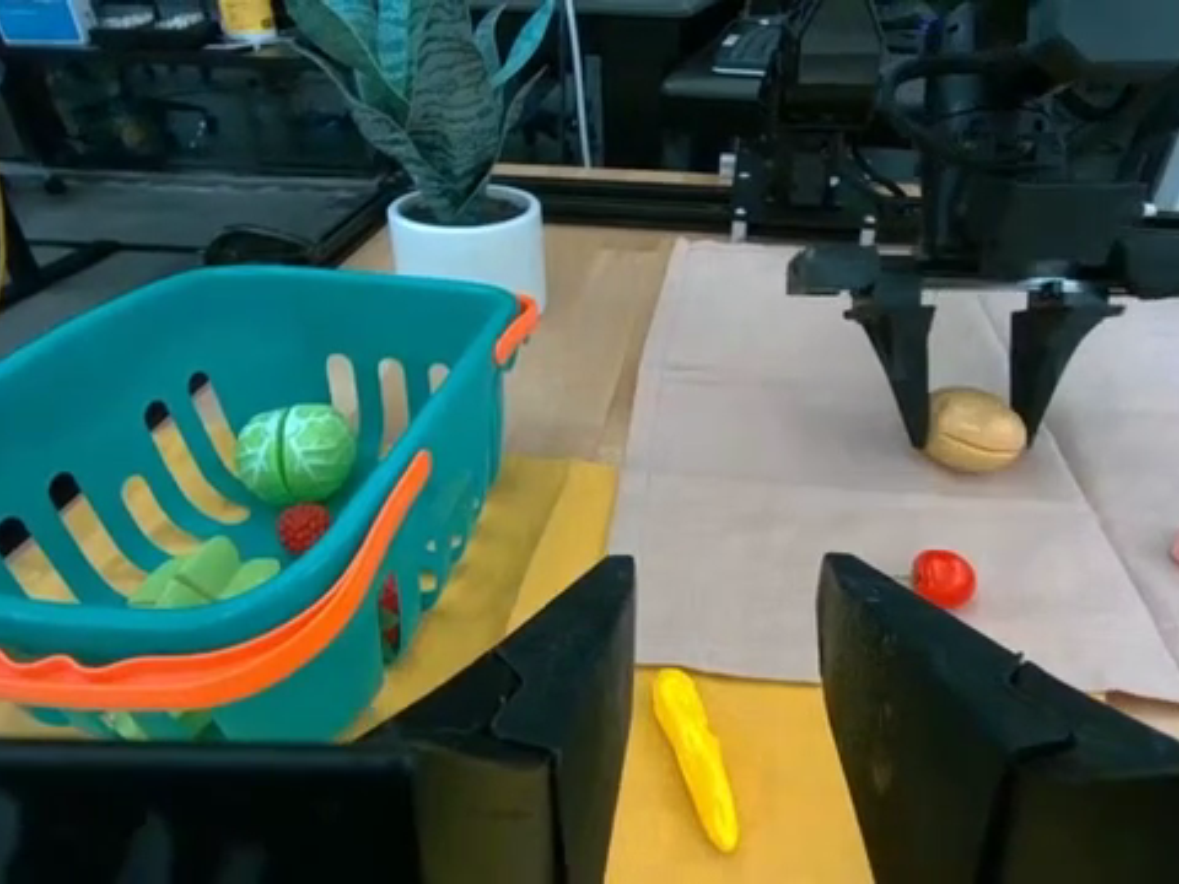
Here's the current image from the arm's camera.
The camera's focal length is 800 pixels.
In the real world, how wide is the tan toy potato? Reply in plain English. It measures about 1.7 in.
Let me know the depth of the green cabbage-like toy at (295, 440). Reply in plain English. Looks like 13.8 in.
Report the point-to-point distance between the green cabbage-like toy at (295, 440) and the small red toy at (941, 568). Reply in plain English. Roughly 11.0 in in a straight line.
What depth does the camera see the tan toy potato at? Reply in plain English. 14.9 in or so.
